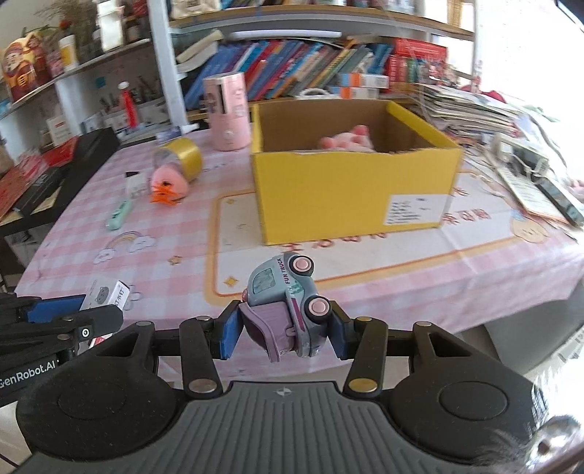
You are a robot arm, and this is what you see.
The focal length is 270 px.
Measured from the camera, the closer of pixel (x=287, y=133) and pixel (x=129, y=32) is pixel (x=287, y=133).
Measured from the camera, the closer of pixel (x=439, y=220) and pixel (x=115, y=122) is pixel (x=439, y=220).
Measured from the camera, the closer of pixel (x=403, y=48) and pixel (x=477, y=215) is pixel (x=477, y=215).
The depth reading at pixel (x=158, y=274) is 30.5 centimeters.
